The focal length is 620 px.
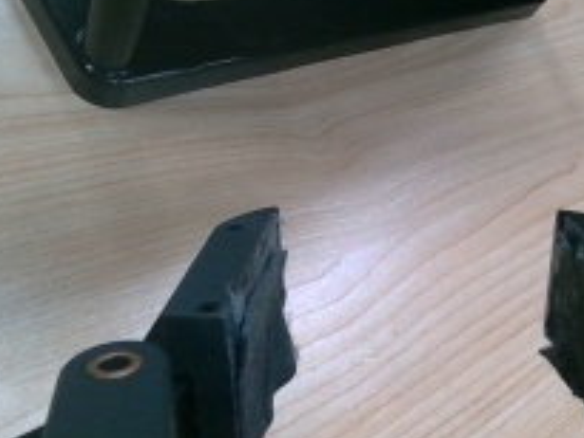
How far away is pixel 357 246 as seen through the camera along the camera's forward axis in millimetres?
225

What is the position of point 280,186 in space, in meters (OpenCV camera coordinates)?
(-0.004, -0.011, 0.223)

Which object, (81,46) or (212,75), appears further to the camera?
(212,75)

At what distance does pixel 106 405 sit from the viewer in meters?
0.066

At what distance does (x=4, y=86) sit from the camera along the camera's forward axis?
19.9cm

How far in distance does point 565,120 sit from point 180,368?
294 millimetres

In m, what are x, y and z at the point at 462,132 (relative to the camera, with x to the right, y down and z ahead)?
(0.078, -0.039, 0.277)

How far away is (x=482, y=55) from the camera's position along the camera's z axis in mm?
310

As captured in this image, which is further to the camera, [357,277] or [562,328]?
[357,277]

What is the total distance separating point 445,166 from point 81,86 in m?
0.145

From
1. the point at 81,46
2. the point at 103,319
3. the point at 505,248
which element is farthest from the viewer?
the point at 505,248

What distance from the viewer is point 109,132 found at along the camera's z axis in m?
0.206

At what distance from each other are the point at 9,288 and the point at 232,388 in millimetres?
117

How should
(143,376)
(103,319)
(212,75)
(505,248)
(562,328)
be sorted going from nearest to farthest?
1. (143,376)
2. (562,328)
3. (103,319)
4. (212,75)
5. (505,248)

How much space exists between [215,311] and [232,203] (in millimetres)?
136

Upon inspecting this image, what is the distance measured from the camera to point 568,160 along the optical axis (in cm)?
30.0

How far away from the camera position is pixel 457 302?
231 millimetres

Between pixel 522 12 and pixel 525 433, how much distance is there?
22.8 centimetres

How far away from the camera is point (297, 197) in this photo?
22.4 centimetres

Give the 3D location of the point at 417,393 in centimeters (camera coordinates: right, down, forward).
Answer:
(4.3, 6.0, 20.6)

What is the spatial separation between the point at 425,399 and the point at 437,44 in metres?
0.175

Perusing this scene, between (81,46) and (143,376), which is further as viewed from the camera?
(81,46)

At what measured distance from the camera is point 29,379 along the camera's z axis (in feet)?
0.539
